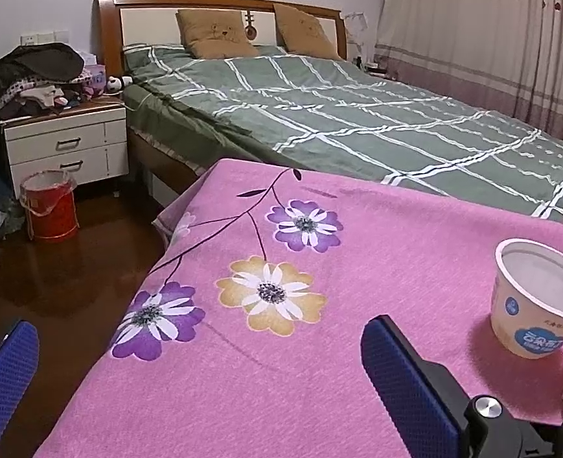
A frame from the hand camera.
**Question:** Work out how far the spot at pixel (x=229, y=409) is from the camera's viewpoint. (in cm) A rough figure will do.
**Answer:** 18 cm

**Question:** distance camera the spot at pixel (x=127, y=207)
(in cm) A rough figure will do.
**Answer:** 183 cm

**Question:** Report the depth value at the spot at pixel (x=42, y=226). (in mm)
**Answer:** 1450 mm

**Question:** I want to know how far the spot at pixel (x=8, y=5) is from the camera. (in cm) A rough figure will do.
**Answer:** 138 cm

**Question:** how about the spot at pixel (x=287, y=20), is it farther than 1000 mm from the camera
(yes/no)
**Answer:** Yes

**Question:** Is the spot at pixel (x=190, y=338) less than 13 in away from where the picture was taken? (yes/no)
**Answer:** Yes

